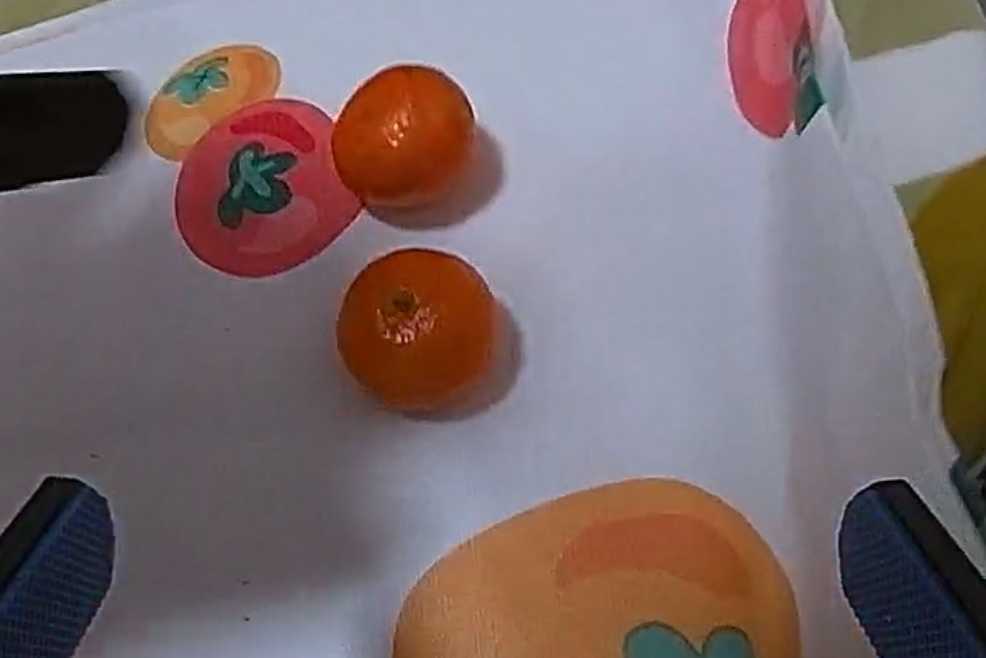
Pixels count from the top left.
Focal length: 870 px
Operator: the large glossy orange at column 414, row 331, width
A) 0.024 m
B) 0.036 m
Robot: B)
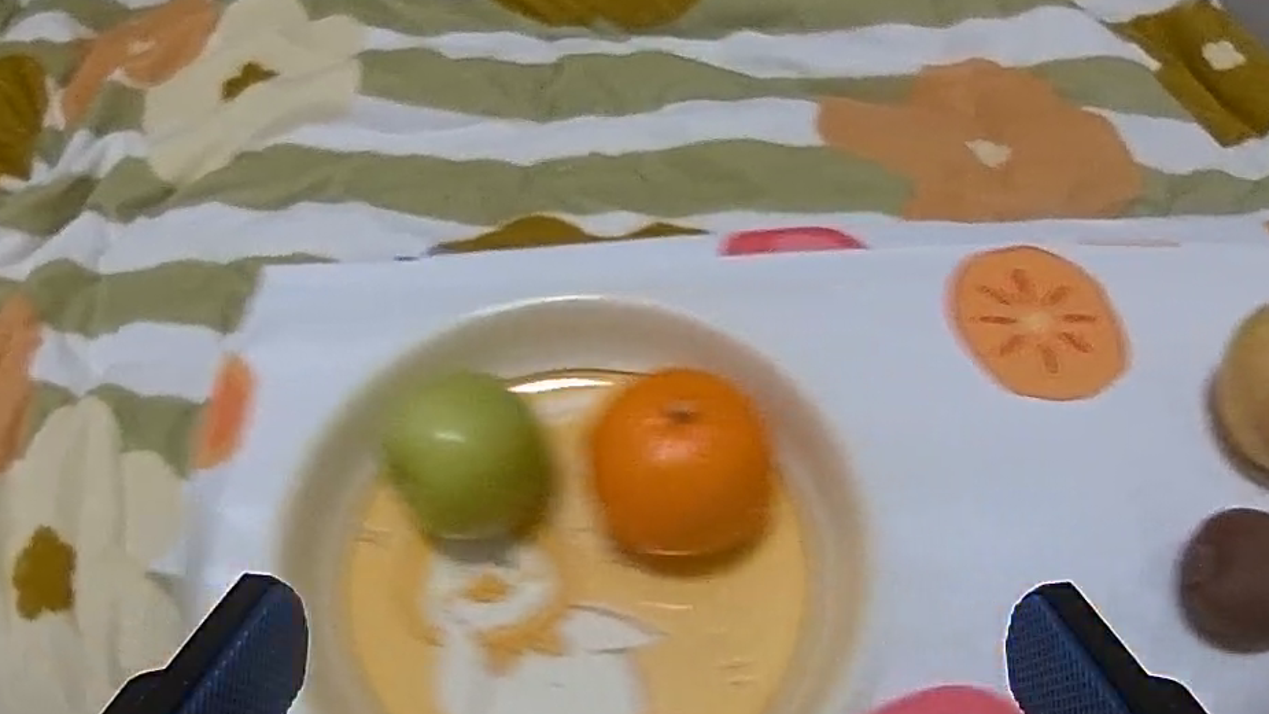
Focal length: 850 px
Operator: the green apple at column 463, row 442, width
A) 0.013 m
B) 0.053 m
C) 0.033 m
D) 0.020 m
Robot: B)
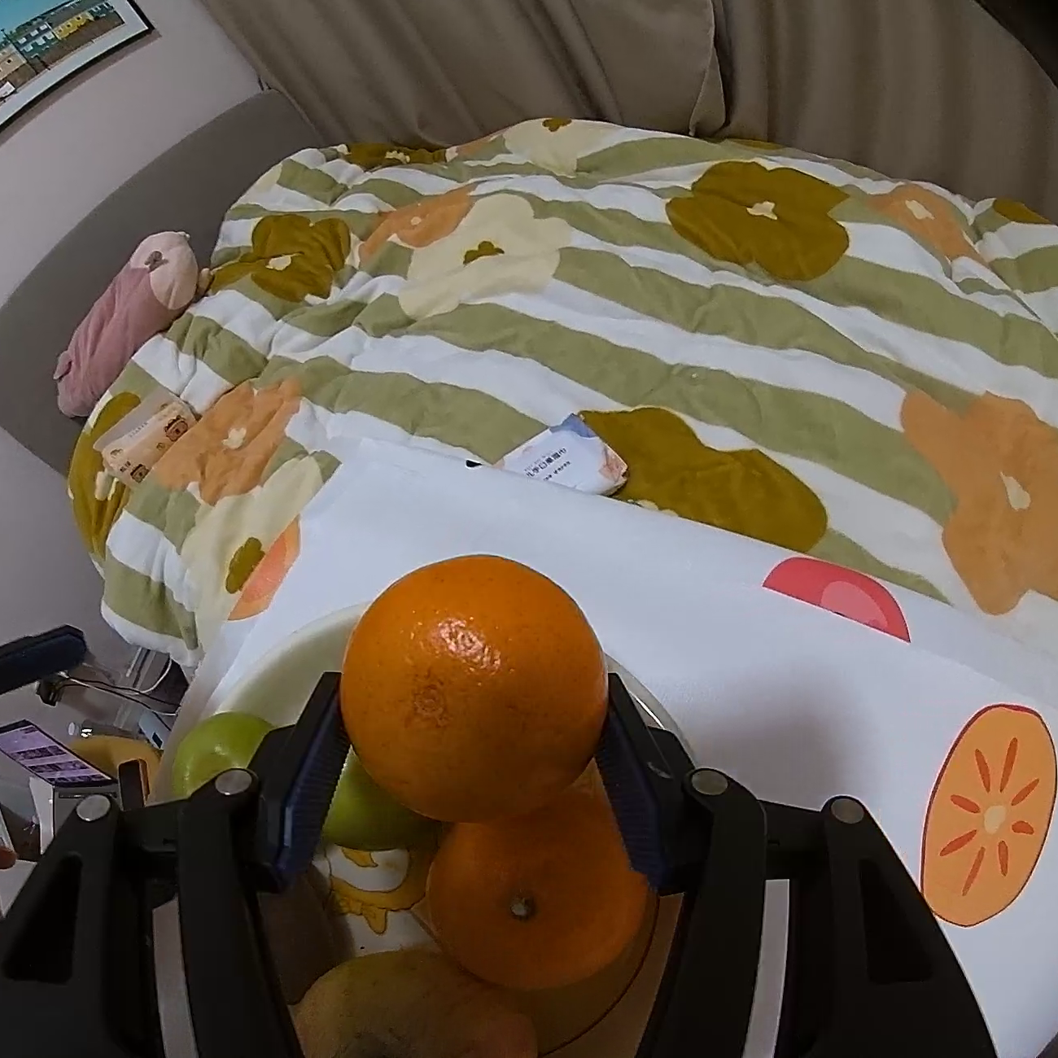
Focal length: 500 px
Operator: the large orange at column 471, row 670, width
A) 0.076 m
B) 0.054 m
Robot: B)
